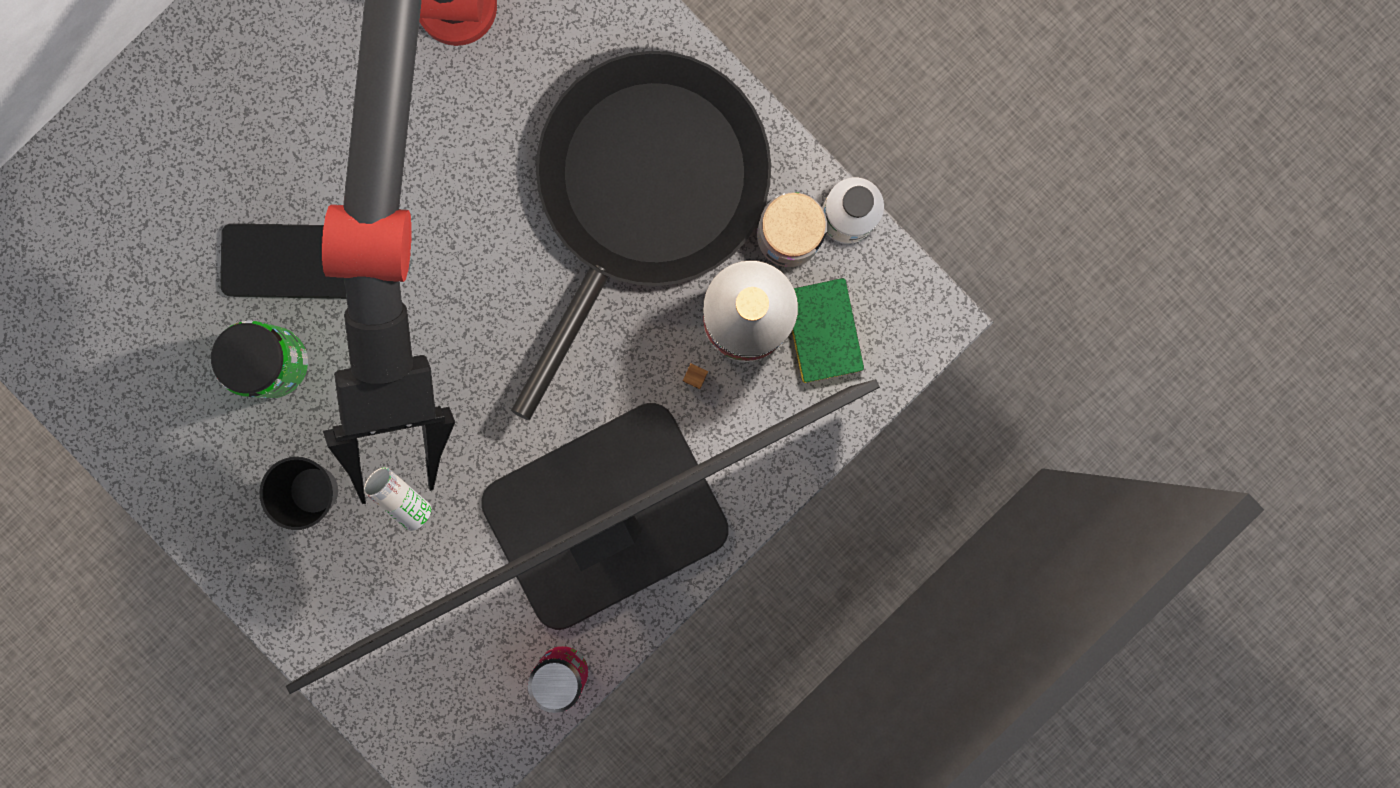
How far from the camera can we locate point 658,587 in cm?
236.4

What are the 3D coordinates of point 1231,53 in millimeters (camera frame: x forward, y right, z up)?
(3226, 751, 481)

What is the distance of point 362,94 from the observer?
1.97 metres

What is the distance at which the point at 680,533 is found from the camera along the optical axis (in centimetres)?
235.5

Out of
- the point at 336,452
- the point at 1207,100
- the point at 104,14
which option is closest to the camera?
the point at 336,452

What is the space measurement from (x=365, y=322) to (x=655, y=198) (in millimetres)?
441

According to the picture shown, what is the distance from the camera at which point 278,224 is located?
236.2cm

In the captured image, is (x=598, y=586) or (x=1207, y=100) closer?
(x=598, y=586)

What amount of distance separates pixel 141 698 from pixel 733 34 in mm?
1253

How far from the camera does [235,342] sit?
7.305ft

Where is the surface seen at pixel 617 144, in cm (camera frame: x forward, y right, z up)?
(236.6, -8.5, 25.9)

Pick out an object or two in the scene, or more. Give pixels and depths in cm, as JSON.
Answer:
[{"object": "phone", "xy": [275, 262], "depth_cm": 236.1}]

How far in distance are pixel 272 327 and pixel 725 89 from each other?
0.52m

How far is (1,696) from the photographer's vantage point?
10.544ft

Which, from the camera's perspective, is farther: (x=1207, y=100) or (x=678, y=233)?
(x=1207, y=100)

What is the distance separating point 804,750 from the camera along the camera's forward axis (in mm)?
2821

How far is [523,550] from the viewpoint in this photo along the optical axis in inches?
92.69

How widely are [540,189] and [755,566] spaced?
102.8cm
